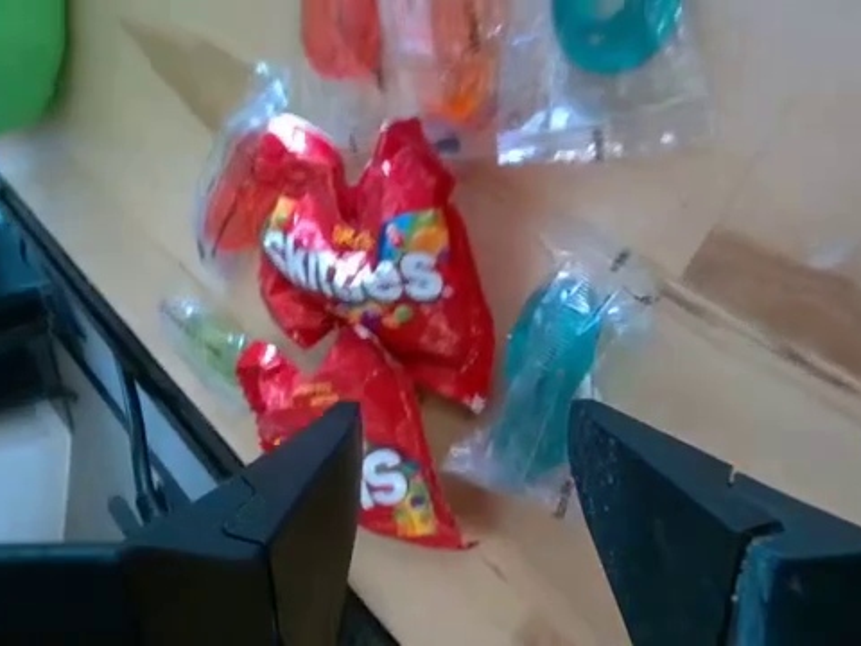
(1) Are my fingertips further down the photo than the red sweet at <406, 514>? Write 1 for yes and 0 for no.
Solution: 0.
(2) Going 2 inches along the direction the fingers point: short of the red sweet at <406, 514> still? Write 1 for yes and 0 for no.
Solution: 0
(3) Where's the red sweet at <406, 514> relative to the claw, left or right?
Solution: Looks like left.
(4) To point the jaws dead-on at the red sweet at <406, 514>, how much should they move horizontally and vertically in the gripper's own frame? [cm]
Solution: You'd move 1.4 centimeters left and 4.2 centimeters down.
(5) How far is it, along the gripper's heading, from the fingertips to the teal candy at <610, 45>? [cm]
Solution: Approximately 2.9 centimeters.
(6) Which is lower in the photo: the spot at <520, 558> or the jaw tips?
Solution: In the photo, the spot at <520, 558> appears lower than the jaw tips.
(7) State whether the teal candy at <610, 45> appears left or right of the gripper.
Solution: right
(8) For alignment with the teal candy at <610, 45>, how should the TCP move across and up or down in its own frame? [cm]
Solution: Shift 2.6 centimeters right and 6.7 centimeters up.
